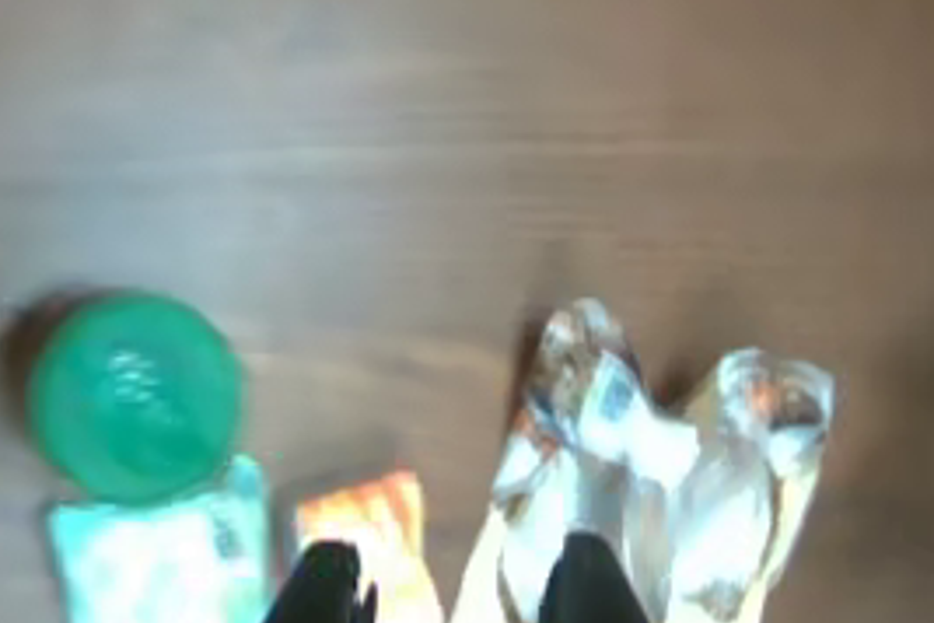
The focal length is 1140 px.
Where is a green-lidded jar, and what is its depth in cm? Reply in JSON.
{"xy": [134, 372], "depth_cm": 35.3}
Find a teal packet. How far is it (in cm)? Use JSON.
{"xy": [166, 565], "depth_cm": 41.1}
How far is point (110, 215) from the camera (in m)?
0.44
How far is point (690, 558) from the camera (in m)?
0.49
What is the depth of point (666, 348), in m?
0.53
